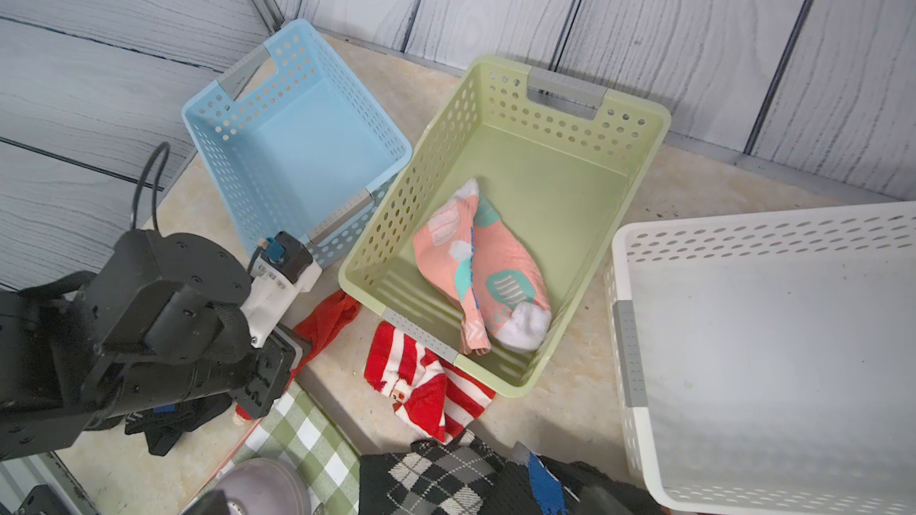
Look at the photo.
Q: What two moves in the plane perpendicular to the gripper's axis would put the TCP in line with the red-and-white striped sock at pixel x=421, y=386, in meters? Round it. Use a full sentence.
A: The sideways and vertical offset from the gripper's axis to the red-and-white striped sock at pixel x=421, y=386 is 0.01 meters right and 0.14 meters down.
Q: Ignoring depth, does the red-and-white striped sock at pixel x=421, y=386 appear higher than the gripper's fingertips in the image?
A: Yes.
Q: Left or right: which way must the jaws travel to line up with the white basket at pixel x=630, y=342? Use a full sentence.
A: Horizontally, the white basket at pixel x=630, y=342 is offset from the gripper to the right.
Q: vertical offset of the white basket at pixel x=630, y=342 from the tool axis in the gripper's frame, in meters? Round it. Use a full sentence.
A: The gripper's vertical error to the white basket at pixel x=630, y=342, expressed in its own frame, is 0.07 meters down.
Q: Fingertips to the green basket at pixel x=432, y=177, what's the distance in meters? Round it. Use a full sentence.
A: The Euclidean distance from the gripper fingertips to the green basket at pixel x=432, y=177 is 0.37 meters.
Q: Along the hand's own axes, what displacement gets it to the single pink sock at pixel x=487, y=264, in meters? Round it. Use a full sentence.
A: In the end effector's own frame, reaching the single pink sock at pixel x=487, y=264 takes a move of 0.08 meters right, 0.05 meters down and 0.29 meters forward.
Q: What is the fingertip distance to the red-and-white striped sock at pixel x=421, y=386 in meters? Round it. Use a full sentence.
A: The red-and-white striped sock at pixel x=421, y=386 is located 0.26 meters from the end effector's fingertips.
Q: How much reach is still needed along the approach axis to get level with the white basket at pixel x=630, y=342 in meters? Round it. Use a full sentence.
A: Ignoring sideways offset, the white basket at pixel x=630, y=342 is ahead of the fingertips along the gripper's pointing direction by 0.18 meters.
